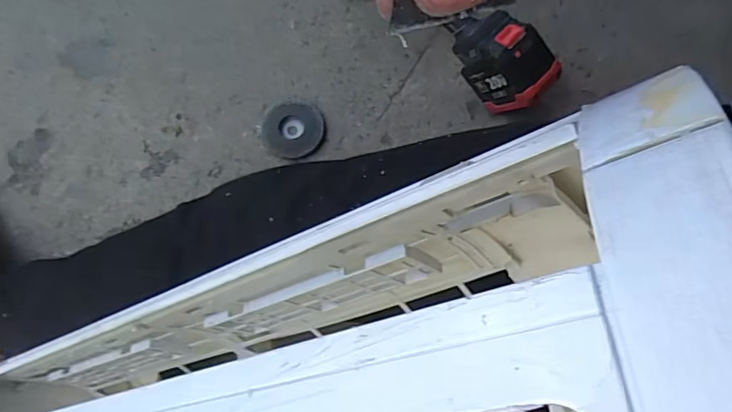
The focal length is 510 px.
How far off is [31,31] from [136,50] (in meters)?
0.17

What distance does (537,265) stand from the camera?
13.60 inches

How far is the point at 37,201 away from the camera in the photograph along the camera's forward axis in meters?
0.76

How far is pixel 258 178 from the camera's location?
472 mm

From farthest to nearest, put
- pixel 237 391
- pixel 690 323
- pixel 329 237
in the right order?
pixel 329 237 > pixel 237 391 > pixel 690 323

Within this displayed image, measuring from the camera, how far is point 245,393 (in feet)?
0.73

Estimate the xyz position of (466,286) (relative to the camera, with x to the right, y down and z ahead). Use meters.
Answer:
(0.074, 0.059, 0.374)

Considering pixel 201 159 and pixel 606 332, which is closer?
pixel 606 332

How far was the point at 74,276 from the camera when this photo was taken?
1.893ft

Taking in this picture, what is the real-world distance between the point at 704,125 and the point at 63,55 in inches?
35.75

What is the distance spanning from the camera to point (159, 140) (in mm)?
788

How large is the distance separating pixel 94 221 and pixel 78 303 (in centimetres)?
26.2

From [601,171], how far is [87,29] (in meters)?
0.89

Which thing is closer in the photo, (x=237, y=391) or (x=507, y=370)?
(x=507, y=370)

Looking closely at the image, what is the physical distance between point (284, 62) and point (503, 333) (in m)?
0.73

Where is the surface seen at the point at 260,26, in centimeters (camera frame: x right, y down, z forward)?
(-17.0, -28.9, 82.1)

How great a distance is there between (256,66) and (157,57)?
16.2 centimetres

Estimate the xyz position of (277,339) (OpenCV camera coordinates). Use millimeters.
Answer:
(-82, 124, 472)

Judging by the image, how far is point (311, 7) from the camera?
840 millimetres

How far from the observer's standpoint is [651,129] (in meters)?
0.17

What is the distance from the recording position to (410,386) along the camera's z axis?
17.2 centimetres

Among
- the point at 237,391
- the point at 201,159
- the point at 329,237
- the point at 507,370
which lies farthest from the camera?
the point at 201,159

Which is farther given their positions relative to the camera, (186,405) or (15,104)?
(15,104)
